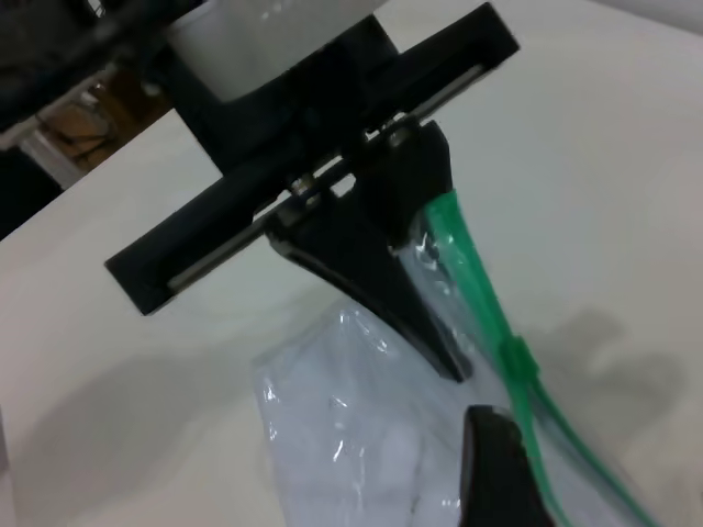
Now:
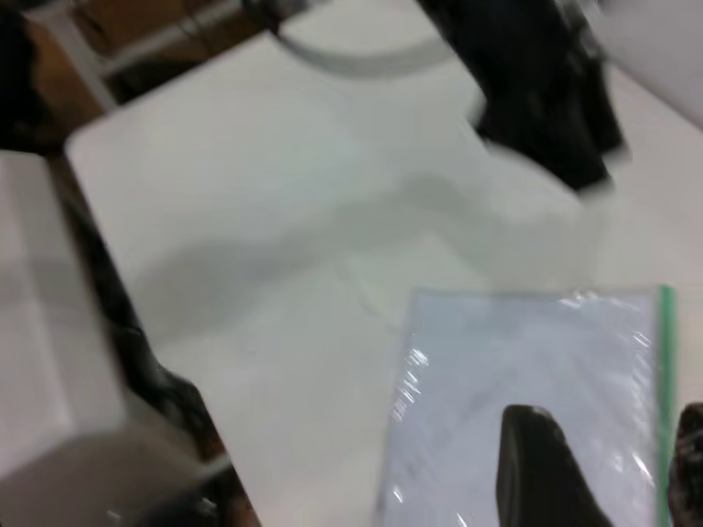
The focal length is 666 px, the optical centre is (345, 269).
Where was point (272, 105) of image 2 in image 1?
[194, 172]
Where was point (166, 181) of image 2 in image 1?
[68, 286]
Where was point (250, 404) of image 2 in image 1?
out of view
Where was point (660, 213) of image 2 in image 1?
out of view
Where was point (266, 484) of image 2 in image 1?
out of view
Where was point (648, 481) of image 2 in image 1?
out of view
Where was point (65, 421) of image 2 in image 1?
out of view
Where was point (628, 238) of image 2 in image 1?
[677, 255]
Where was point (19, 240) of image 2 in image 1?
out of view
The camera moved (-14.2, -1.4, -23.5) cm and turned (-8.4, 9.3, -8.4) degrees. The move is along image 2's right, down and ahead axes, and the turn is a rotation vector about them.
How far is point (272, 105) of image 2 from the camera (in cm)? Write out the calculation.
Match in image 1: (194, 172)
Lens distortion: small
With the camera's turn undone = (194, 172) rotated by (8.4, -9.3, 8.4) degrees = (92, 30)
Parallax in x = 92 − 272 = -180 px
Pixels from centre = 92 − 345 = -253 px
Depth = (focal length × move right − pixels from centre × move ahead) ÷ parallax = (666 × (-14.2) − (-253) × (-23.5)) ÷ (-180) = (-9457.2 − 5945.5) ÷ (-180) = -15402.7 ÷ (-180) = 85.6 cm
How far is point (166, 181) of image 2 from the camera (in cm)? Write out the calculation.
Match in image 1: (68, 286)
Lens distortion: small
With the camera's turn undone = (68, 286) rotated by (8.4, -9.3, 8.4) degrees = (-65, 132)
Parallax in x = -65 − 166 = -231 px
Pixels from centre = -65 − 345 = -410 px
Depth = (focal length × move right − pixels from centre × move ahead) ÷ parallax = (666 × (-14.2) − (-410) × (-23.5)) ÷ (-231) = (-9457.2 − 9635) ÷ (-231) = -19092.2 ÷ (-231) = 82.7 cm
